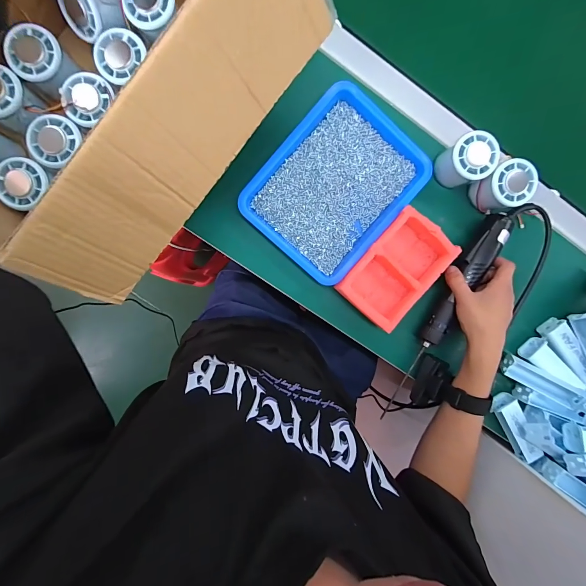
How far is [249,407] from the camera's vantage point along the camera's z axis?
12.98 inches

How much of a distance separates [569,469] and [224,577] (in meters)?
0.499

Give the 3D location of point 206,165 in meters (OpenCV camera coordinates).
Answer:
(-0.085, -0.127, 0.305)

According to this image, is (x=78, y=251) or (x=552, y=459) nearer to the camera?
(x=78, y=251)

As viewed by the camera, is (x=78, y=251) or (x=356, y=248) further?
(x=356, y=248)

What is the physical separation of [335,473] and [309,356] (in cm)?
21.5

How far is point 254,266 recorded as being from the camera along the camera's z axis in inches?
17.73

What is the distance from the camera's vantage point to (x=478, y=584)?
263 millimetres

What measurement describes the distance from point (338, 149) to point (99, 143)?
0.285 metres

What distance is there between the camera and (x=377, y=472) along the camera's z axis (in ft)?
1.112

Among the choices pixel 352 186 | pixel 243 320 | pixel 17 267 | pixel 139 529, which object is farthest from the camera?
pixel 243 320

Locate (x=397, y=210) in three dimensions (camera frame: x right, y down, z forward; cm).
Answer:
(13.9, -10.9, 40.9)

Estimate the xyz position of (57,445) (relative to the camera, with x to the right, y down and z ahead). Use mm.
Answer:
(-129, 84, 168)

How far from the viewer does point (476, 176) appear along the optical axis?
380 millimetres

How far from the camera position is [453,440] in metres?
0.402

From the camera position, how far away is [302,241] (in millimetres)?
419

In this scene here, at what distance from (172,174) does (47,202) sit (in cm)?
10.1

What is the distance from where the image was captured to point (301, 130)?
1.332 feet

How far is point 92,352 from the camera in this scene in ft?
3.927

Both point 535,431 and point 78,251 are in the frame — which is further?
point 535,431

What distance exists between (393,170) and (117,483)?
43.7cm

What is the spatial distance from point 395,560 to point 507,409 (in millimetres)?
311

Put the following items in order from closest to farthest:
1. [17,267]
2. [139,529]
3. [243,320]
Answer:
[139,529]
[17,267]
[243,320]
